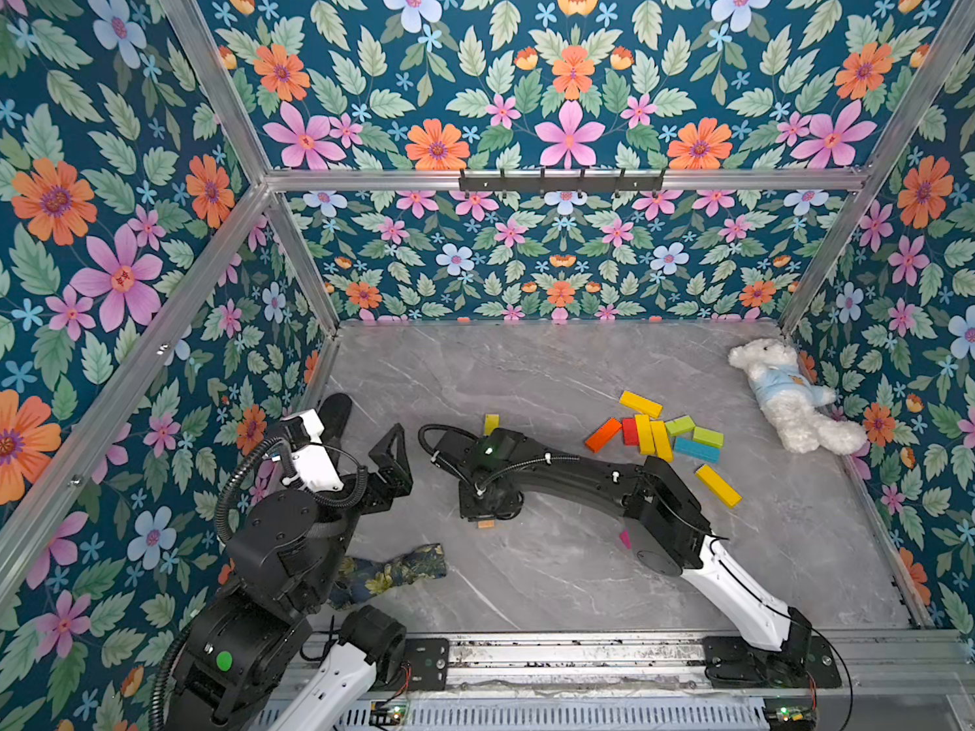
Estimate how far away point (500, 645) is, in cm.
78.2
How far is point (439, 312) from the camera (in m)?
1.242
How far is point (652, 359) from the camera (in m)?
1.153
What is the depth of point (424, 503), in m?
0.938
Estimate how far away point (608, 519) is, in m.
0.590
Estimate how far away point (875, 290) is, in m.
0.965
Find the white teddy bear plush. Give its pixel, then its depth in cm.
(784, 389), 98.5 cm
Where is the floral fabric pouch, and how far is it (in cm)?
(356, 580), 79.8 cm
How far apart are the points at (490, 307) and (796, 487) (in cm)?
79.6
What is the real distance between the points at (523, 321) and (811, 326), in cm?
72.0
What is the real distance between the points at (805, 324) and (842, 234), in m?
0.252
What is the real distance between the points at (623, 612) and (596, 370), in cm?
52.2
